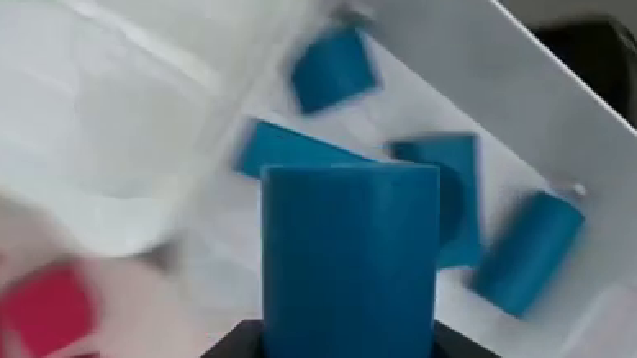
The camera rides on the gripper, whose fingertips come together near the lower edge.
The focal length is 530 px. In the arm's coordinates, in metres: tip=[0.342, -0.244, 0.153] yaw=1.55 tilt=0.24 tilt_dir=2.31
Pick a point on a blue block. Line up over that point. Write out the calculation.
Blue block: pixel (349, 350)
Going straight down, the gripper lands at: (333, 349)
Offset right in the picture: about -0.005 m (measured parallel to the ground, though from here the point appears right of the landing spot)
Offset up in the picture: about 0.011 m
Picture right, in the arm's axes = (cos(yaw), sin(yaw)) = (cos(1.55), sin(1.55)) = (0.021, 1.000)
Picture up, in the arm's axes = (-sin(yaw), cos(yaw)) = (-1.000, 0.021)
Move = offset right * picture right + offset up * picture up = -0.005 * (0.021, 1.000) + 0.011 * (-1.000, 0.021) = (-0.011, -0.005) m
Target = tip + move = (0.342, -0.244) + (-0.011, -0.005) = (0.331, -0.249) m
Length of the move = sqrt((-0.011)^2 + (-0.005)^2) = 0.012 m
Lined up already (within 0.02 m)? 0.012 < 0.02, so yes
